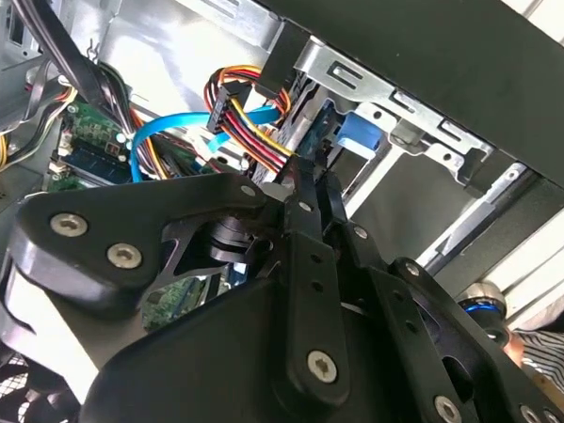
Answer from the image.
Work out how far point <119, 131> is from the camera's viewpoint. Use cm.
30.9 centimetres.
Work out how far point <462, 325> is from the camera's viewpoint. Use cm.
10.1 centimetres.
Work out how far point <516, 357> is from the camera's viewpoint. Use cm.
40.5 centimetres.
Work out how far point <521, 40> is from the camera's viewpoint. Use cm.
11.5 centimetres.
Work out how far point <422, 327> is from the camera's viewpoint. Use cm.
8.7 centimetres.
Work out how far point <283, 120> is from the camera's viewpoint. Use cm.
21.8 centimetres.
